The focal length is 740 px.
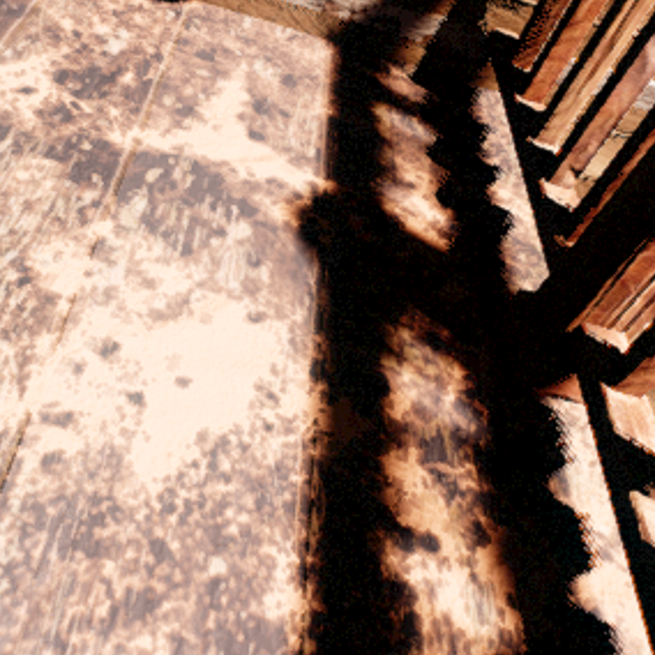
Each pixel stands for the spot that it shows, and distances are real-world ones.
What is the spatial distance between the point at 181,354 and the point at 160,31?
3.87 feet

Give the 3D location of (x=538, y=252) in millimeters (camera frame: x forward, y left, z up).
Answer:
(2035, -551, 216)

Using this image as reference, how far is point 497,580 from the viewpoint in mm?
1415

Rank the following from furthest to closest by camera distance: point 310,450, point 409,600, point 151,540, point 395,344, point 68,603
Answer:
point 395,344, point 310,450, point 409,600, point 151,540, point 68,603

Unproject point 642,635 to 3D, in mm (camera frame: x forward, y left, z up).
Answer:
(1456, -518, -493)

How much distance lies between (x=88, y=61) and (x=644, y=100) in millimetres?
1873

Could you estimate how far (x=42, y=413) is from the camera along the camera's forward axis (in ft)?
4.20

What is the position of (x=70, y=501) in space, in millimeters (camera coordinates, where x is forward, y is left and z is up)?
(1216, 413, -264)

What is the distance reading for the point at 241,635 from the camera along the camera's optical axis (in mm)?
1205

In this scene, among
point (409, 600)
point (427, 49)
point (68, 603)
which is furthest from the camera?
point (427, 49)

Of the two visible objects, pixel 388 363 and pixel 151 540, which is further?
pixel 388 363

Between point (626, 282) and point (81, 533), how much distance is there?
1063mm

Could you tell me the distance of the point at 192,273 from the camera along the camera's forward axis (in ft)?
5.18

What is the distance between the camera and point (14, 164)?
5.19 ft

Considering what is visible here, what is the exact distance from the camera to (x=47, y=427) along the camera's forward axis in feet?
4.16

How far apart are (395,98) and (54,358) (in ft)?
4.70

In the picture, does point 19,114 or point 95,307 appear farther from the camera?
point 19,114

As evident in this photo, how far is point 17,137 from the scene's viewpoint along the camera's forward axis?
164cm

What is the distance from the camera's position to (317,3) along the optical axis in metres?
2.29

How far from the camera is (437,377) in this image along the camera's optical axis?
1643 millimetres

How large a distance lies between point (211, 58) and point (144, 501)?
54.1 inches

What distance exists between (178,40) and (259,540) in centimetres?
149

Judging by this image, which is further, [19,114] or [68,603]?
[19,114]
